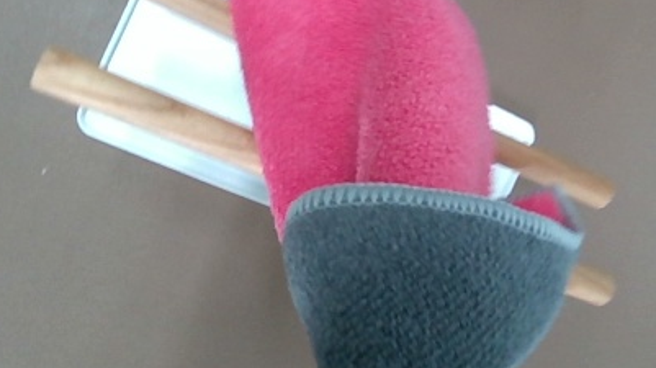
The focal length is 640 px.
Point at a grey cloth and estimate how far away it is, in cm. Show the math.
Position in the image: (426, 290)
Endpoints: (311, 342), (566, 275)
Apparent size = sqrt((566 - 311)^2 + (342 - 275)^2) = 264 px
Actual size ≈ 5.4 cm
Distance from the camera = focal length * actual size / apparent size = 640 * 5.4 / 264 = 13.1 cm
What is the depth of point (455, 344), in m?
0.122
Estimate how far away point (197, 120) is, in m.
0.212
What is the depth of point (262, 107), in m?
0.176
